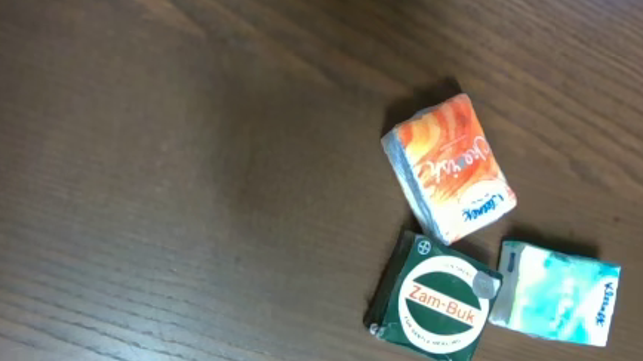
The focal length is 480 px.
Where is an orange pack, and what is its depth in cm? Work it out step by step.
Position in the image: (436, 147)
Endpoints: (420, 111), (475, 228)
Size in the image = √((475 - 420)² + (228 - 111)²) = 129 px
True size ≈ 7.2 cm
Distance = focal length × true size / size in the image = 480 × 7.2 / 129 = 26.8 cm
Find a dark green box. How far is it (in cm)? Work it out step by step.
Position in the image: (436, 293)
Endpoints: (382, 279), (486, 321)
Size in the image = √((486 - 382)² + (321 - 279)²) = 112 px
True size ≈ 6.6 cm
Distance = focal length × true size / size in the image = 480 × 6.6 / 112 = 28.3 cm
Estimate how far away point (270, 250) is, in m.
0.27
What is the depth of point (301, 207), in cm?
27.6
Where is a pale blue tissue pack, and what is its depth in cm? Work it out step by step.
Position in the image: (554, 302)
Endpoints: (543, 338), (564, 253)
Size in the image = √((564 - 543)² + (338 - 253)²) = 88 px
True size ≈ 5.3 cm
Distance = focal length × true size / size in the image = 480 × 5.3 / 88 = 28.9 cm
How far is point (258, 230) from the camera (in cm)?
27.0
